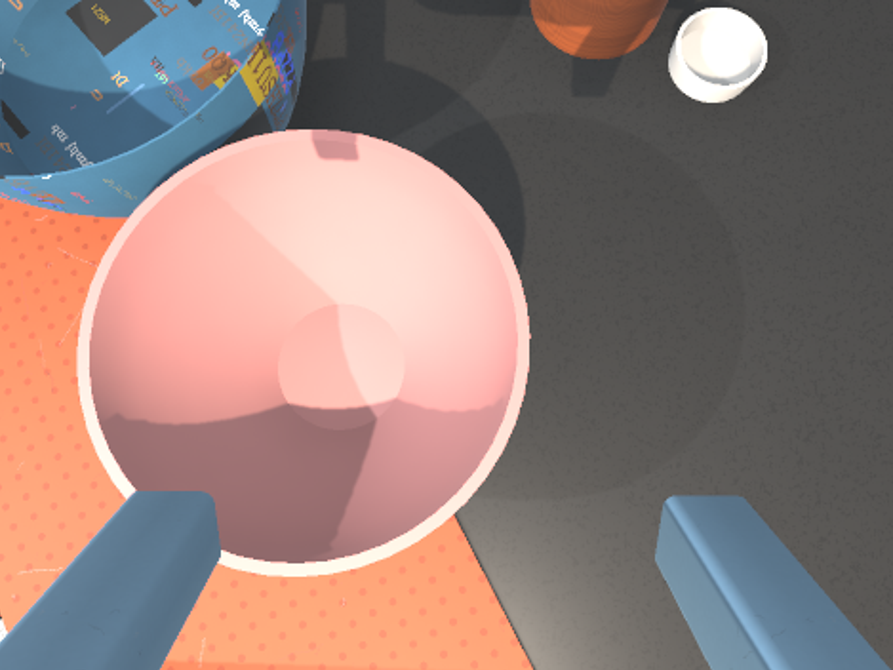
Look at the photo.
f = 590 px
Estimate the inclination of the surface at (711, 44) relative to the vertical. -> ~90 deg
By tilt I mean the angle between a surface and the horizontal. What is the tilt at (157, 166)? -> ~85 deg
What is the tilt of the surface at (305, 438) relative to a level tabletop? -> ~46 deg
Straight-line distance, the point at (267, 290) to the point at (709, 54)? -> ~11.3 inches
